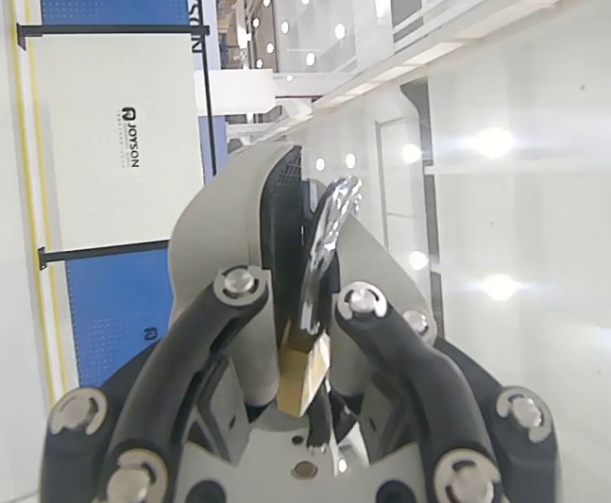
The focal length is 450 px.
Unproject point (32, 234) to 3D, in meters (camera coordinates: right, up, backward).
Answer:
(-1.643, 0.099, -2.707)

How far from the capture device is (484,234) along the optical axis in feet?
21.352

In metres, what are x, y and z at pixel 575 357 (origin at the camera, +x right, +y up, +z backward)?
(3.386, -1.329, -5.741)

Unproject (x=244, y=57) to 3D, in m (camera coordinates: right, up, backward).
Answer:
(-1.262, 3.968, -8.847)

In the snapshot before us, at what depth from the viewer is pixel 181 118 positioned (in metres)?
2.840

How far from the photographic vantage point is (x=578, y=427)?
5.947 metres

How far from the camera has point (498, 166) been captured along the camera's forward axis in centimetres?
604.1

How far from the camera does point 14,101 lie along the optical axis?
2.408 m

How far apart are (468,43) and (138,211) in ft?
17.209

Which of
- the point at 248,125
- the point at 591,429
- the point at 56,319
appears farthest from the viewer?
the point at 248,125

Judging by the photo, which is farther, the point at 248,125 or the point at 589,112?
the point at 248,125

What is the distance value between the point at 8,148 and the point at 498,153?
5.633 meters

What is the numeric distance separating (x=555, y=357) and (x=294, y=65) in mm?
6857

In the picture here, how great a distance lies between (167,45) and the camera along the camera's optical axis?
2.696 meters

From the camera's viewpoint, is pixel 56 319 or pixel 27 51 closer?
pixel 27 51

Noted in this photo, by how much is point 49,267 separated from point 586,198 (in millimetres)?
5431

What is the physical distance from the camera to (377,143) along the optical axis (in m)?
7.970

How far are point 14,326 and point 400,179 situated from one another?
250.83 inches

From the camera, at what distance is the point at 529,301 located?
6.126 m

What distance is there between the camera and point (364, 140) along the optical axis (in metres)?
8.223

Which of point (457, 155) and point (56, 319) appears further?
point (457, 155)

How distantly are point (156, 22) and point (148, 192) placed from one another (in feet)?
3.536

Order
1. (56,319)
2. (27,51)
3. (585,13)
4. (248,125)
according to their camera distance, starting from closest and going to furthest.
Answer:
(27,51) → (56,319) → (585,13) → (248,125)
